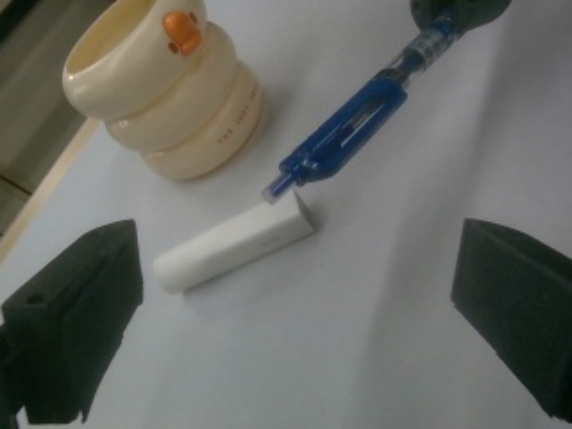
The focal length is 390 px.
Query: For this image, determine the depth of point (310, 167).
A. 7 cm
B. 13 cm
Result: B. 13 cm
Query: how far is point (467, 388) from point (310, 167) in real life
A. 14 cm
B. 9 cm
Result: B. 9 cm
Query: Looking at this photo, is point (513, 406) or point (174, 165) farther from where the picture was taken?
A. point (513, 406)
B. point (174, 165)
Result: B. point (174, 165)
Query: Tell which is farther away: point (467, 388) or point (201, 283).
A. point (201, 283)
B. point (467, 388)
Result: A. point (201, 283)
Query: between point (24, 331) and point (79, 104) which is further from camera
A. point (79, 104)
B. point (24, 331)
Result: A. point (79, 104)
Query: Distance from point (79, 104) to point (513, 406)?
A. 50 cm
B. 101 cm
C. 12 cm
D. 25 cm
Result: D. 25 cm
